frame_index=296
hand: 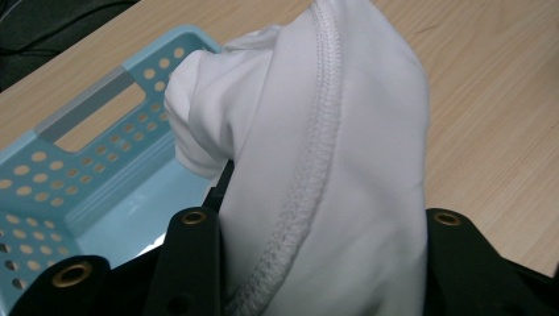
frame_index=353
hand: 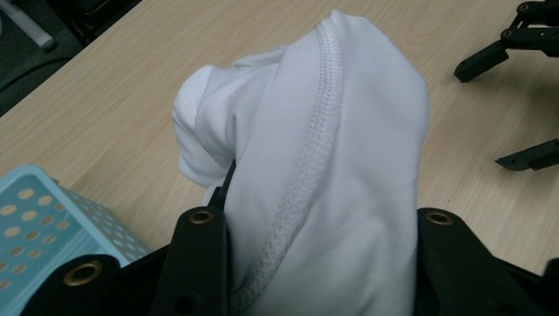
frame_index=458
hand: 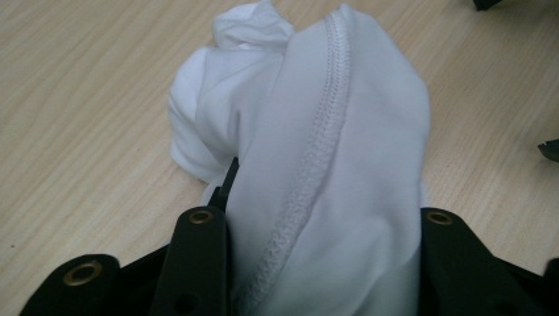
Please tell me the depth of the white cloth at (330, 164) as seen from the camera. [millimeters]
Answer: 71 mm
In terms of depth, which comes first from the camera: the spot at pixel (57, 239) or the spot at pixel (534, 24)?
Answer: the spot at pixel (57, 239)
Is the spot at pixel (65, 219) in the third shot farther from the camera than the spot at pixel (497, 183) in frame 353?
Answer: no
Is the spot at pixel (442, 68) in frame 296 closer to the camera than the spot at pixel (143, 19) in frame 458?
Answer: no
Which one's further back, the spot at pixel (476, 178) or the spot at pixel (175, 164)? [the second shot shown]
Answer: the spot at pixel (175, 164)
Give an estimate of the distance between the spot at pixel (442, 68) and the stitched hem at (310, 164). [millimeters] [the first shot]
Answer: 284 mm
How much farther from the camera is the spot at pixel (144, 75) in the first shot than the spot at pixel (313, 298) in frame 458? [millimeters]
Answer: 169 mm
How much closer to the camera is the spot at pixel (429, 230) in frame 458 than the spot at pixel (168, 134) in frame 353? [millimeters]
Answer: 228 mm
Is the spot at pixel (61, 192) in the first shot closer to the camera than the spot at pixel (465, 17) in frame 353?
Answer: yes
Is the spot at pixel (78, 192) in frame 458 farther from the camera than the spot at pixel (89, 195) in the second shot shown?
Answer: no
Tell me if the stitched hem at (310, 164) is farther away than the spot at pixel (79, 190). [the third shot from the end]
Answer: no
